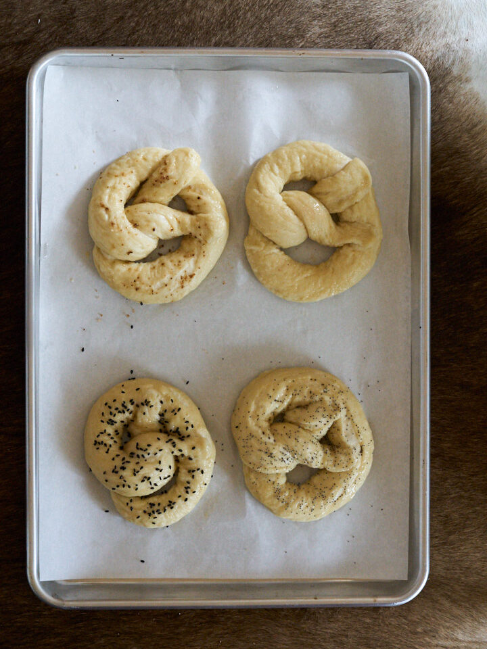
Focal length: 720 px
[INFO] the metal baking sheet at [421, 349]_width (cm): 32.7
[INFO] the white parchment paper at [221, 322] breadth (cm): 30.3
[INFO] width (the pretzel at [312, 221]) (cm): 10.5
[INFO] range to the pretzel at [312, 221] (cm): 57.9
